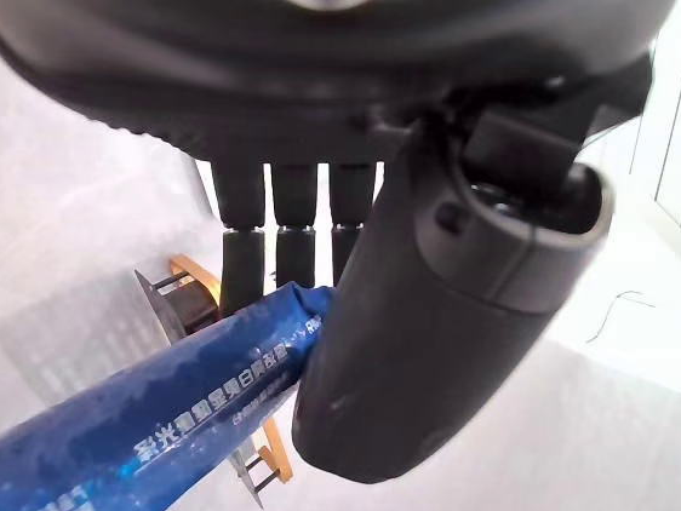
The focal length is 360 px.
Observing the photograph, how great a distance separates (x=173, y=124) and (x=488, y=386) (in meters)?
0.069

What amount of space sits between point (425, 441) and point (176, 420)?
5.2cm

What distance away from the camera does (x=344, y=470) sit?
8.1 centimetres

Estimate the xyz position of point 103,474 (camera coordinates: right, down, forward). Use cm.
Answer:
(-4.3, 3.9, 6.4)

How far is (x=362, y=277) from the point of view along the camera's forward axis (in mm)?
64

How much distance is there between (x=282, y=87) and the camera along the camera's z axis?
52 millimetres

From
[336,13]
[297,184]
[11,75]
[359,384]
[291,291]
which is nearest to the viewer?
[336,13]

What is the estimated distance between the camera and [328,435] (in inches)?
3.08

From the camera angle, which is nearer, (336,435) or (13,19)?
(13,19)

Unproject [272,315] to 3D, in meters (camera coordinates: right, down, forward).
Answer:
(-0.020, 0.018, 0.106)

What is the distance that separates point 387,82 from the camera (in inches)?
1.97

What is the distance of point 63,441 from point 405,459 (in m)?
0.064

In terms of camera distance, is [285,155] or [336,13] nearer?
[336,13]

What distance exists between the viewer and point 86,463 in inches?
2.48

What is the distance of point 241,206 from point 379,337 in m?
0.090

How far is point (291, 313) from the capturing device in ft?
0.357

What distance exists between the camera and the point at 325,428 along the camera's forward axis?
78 millimetres

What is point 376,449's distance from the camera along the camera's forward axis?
2.95 inches

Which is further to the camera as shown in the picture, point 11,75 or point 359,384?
point 11,75

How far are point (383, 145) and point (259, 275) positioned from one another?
8.7cm

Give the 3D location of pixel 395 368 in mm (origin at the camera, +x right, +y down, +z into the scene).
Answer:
(10, 20, 65)

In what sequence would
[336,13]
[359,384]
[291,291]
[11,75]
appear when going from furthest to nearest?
1. [11,75]
2. [291,291]
3. [359,384]
4. [336,13]

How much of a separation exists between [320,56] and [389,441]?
6.8 cm
